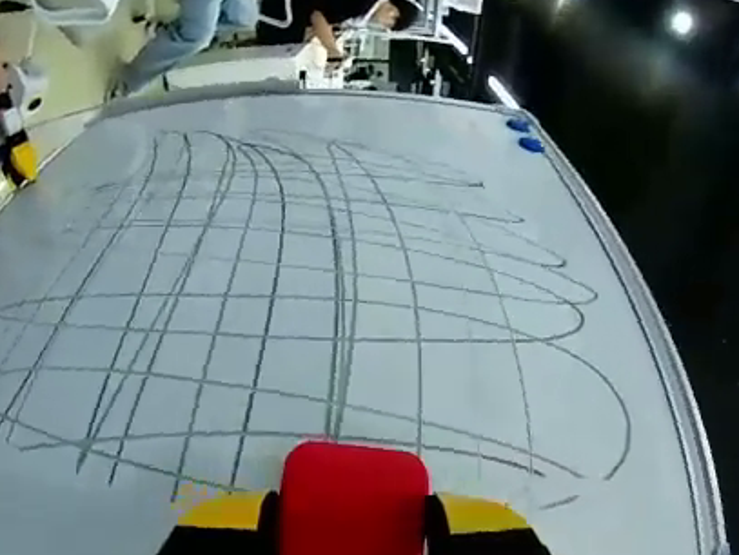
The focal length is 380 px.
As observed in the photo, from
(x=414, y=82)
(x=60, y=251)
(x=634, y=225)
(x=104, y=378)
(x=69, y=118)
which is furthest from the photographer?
(x=414, y=82)

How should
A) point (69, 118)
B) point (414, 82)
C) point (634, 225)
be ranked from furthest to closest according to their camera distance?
point (414, 82), point (634, 225), point (69, 118)

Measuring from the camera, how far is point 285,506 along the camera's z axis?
3.84 inches

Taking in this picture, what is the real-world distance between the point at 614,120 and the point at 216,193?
8.766 ft

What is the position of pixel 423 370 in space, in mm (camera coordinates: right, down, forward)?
(25, 41, 166)

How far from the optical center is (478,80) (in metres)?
3.889

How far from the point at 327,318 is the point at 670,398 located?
19.4 centimetres

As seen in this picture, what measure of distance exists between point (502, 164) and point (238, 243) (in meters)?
0.234

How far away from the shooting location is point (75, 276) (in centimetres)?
19.9

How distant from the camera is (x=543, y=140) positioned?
37.0 centimetres

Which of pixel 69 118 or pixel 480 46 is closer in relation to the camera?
pixel 69 118

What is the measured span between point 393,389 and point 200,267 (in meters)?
0.130

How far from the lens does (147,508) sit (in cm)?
11.0

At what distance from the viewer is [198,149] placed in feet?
1.056

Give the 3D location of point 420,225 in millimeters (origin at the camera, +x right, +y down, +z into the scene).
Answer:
(32, -33, 242)

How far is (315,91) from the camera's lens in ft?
1.459

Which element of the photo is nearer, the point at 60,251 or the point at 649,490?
the point at 649,490

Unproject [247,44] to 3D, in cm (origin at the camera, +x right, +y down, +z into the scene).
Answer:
(-72.5, -150.9, 202.2)

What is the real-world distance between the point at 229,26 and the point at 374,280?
1872 millimetres

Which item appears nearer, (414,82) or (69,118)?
(69,118)

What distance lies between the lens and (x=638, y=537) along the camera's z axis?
107mm

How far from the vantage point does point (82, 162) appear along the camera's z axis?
1.072 feet

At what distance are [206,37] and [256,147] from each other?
1.252 m
